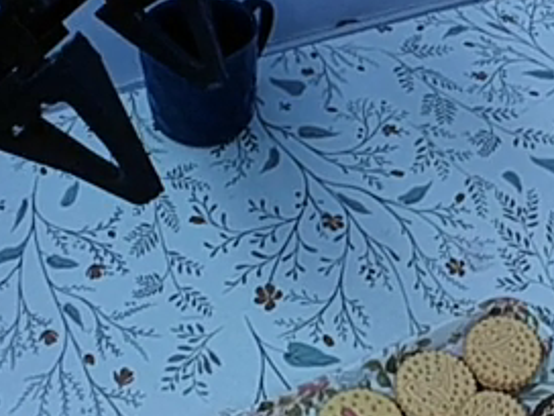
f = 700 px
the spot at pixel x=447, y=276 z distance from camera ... 45 centimetres
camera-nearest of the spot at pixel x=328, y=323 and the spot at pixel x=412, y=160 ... the spot at pixel x=328, y=323
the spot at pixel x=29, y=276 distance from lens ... 45 centimetres
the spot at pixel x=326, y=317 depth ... 43 centimetres
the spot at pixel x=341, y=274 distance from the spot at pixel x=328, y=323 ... 4 centimetres
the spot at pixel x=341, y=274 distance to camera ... 45 centimetres
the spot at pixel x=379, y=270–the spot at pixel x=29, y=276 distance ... 23 centimetres
